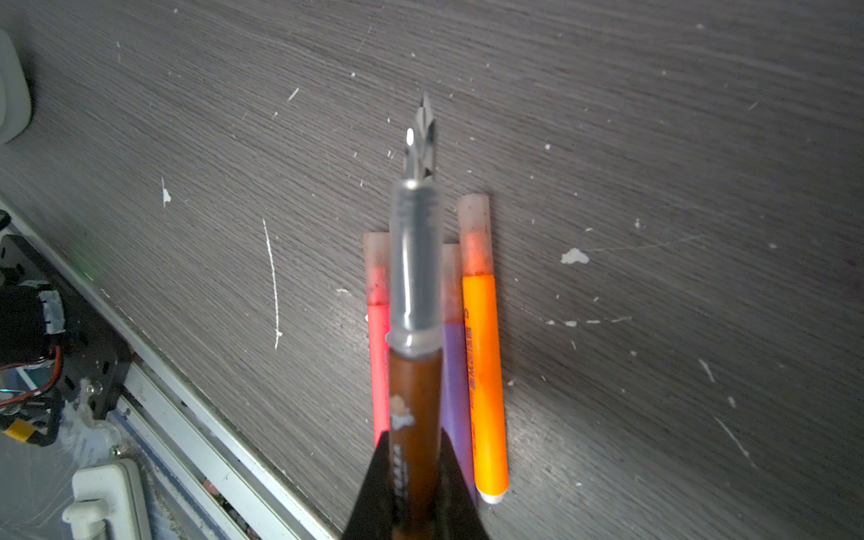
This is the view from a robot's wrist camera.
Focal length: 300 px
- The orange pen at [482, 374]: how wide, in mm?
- about 15 millimetres
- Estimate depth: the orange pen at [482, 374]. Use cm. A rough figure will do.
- about 14 centimetres
